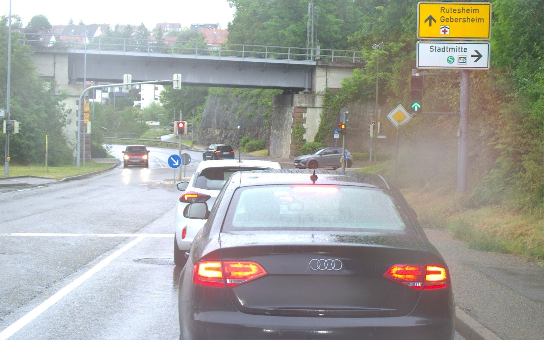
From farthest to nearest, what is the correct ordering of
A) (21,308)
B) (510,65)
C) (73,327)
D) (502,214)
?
(510,65), (502,214), (21,308), (73,327)

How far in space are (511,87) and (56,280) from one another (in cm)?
1454

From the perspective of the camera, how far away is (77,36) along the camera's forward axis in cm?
7601

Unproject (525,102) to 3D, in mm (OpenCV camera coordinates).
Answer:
(5778, -1434, 21969)

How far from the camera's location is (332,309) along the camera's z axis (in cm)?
550

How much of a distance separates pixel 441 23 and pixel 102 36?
58168 millimetres

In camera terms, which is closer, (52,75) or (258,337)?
(258,337)

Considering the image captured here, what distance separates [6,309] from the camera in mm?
9304

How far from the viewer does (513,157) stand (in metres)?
20.4

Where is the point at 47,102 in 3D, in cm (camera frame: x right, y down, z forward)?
(-1516, -430, 6619)

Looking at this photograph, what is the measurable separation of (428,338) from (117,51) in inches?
2871

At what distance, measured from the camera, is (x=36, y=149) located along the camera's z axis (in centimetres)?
6307

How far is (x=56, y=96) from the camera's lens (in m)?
67.1

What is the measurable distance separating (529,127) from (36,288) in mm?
11458

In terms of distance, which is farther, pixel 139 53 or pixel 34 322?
pixel 139 53

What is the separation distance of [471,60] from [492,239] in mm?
6661

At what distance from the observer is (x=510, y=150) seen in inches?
810

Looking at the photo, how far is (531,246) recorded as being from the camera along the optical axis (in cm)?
1476

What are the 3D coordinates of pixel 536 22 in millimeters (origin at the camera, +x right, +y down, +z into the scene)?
(6663, -3575, 24276)

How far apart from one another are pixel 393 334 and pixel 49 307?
4822mm

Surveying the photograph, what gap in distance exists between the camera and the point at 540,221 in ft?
54.8

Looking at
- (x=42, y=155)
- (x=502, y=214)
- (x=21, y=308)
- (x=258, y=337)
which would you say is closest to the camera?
(x=258, y=337)
